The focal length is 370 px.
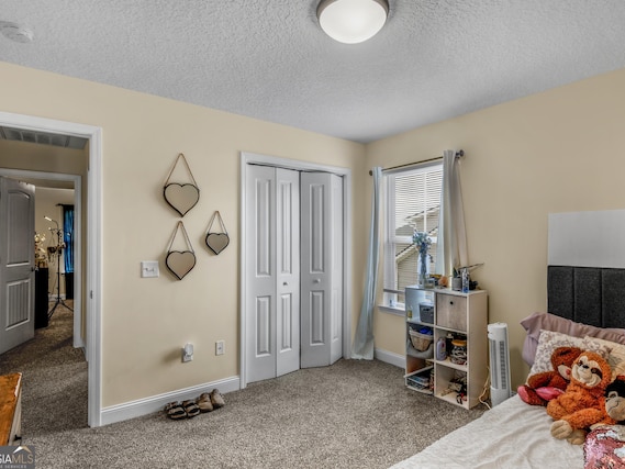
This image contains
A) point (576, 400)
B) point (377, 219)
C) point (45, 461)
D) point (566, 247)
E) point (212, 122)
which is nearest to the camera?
point (576, 400)

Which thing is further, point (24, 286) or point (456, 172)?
point (24, 286)

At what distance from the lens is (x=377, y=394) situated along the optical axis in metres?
3.18

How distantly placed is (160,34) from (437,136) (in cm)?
253

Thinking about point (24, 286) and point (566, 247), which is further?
point (24, 286)

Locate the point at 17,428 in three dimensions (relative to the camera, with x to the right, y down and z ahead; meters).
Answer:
(-1.17, 0.77, 1.48)

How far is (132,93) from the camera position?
2841mm

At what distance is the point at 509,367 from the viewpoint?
2735mm

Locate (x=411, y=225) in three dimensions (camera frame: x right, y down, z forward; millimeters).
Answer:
(1049, -94, 3911)

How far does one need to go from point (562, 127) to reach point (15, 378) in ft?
11.7

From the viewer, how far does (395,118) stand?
3422 mm

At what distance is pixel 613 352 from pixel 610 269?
653 millimetres

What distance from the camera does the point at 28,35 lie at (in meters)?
2.04

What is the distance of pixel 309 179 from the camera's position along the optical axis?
12.9ft

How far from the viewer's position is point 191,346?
122 inches

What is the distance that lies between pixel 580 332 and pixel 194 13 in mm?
2966

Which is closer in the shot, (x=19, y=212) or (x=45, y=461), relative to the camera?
(x=45, y=461)

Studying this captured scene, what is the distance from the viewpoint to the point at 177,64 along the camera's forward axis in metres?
2.42

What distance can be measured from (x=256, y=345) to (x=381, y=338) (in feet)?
4.69

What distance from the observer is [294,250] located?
3.86 meters

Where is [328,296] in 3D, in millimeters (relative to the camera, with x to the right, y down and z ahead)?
(180, 667, 4010)

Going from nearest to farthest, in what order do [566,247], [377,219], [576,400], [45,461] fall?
[576,400], [45,461], [566,247], [377,219]

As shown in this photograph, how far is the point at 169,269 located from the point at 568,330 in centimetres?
292
